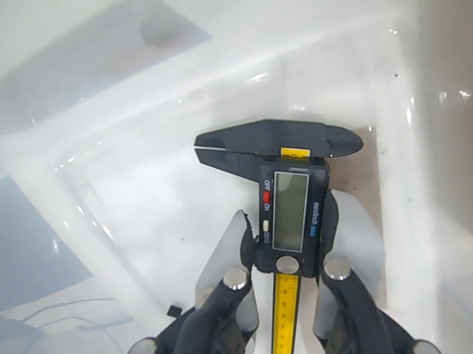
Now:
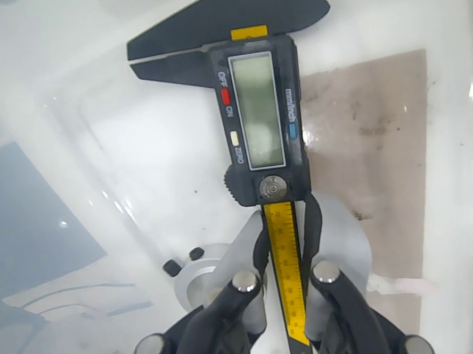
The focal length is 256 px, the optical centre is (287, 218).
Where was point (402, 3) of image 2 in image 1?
[353, 91]
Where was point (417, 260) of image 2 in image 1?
[380, 293]
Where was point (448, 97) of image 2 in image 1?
[396, 162]
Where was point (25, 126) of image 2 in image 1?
[34, 183]
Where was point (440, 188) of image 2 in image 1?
[396, 234]
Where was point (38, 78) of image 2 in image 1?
[46, 146]
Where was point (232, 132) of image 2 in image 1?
moved
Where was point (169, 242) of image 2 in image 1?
[160, 280]
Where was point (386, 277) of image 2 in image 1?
hidden
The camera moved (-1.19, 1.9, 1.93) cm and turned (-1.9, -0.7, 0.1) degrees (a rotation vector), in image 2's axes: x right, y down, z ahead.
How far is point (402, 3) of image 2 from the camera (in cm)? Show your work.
In image 1: (353, 91)
Lens distortion: too large to triangulate
Depth by eye ≈ 8.6 cm
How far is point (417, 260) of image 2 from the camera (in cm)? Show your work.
In image 1: (380, 293)
Lens distortion: small
Corrected for the turn = (380, 293) rotated by (1.9, 0.7, -0.1) degrees = (383, 284)
Shift in x = 383 - 417 = -34 px
Pixels from centre = 383 - 287 = 96 px
Depth = (focal length · move right - pixels from centre · move ahead) / shift = (256 · (-1.19) - 96 · 1.93) / (-34) = (-304.64 - 185.28) / (-34) = -489.92 / (-34) = 14.4 cm
